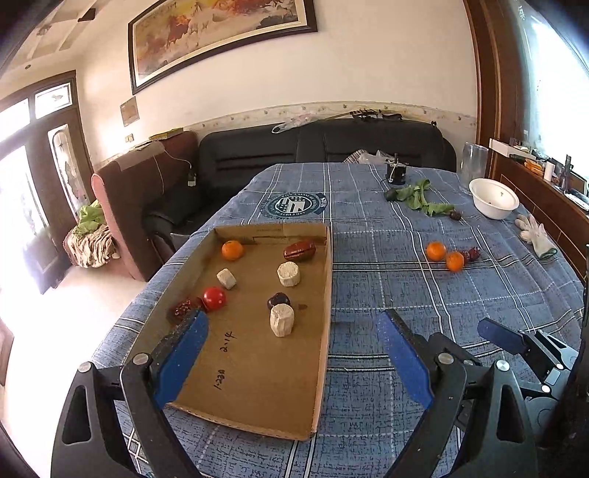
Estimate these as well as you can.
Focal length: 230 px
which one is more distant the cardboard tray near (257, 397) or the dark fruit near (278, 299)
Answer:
The dark fruit.
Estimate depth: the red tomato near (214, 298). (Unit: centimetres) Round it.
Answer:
About 26cm.
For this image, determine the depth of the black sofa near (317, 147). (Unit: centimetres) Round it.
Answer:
About 132cm.
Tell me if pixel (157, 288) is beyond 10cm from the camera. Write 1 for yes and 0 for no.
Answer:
1
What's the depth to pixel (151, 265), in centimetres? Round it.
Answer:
About 145cm.
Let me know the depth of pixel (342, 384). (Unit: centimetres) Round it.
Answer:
About 19cm.
